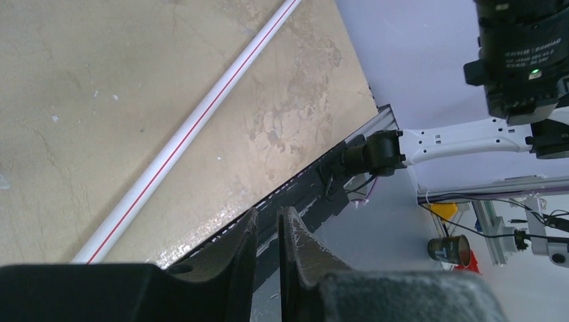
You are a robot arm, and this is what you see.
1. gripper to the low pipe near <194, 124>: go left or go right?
Left
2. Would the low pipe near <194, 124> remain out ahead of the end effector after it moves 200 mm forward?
Yes
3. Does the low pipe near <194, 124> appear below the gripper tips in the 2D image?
No
